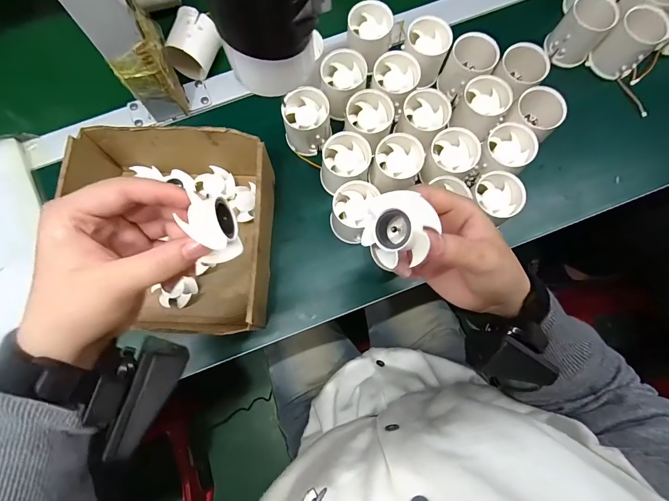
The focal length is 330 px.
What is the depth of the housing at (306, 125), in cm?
37.9
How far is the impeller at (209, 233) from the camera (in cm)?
17.9
